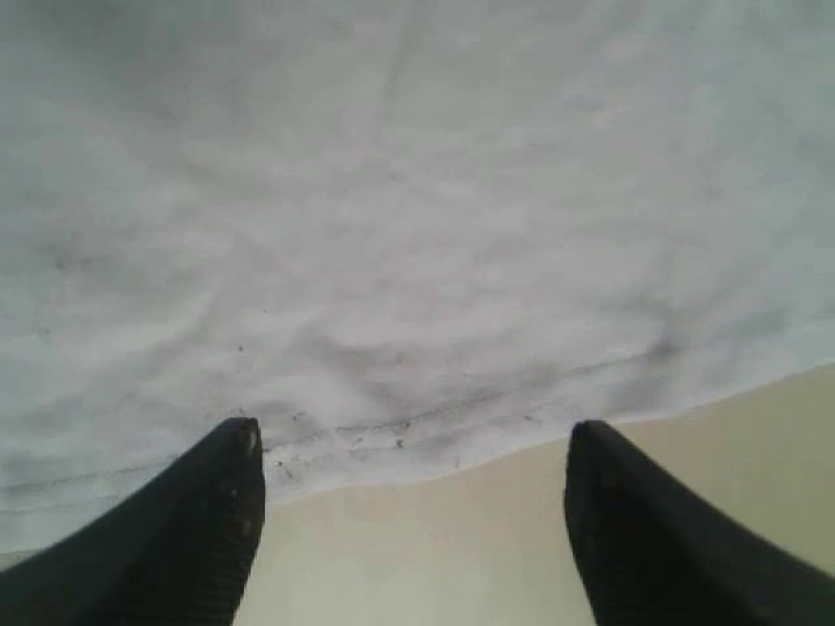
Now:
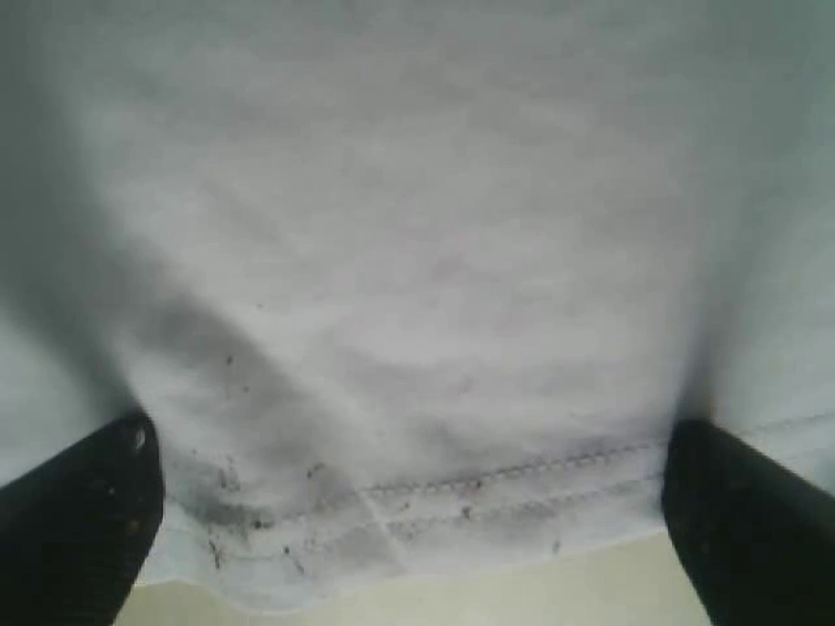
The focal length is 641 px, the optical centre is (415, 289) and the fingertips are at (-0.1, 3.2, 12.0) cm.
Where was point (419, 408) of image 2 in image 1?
[369, 376]
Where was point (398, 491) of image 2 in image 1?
[355, 430]
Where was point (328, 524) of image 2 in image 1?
[307, 450]
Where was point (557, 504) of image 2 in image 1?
[457, 434]
